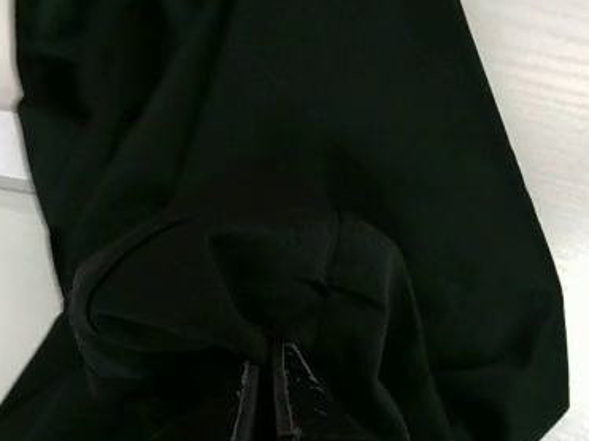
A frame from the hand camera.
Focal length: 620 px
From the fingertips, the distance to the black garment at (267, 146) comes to 10.2 centimeters.
